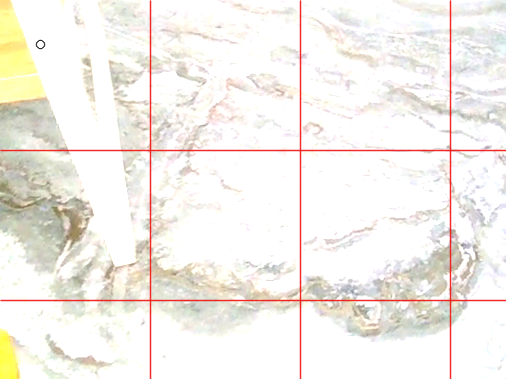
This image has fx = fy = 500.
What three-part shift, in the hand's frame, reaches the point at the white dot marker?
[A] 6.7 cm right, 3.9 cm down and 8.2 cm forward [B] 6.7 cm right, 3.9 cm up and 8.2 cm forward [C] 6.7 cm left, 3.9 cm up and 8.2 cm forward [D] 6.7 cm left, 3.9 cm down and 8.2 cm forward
[C] 6.7 cm left, 3.9 cm up and 8.2 cm forward
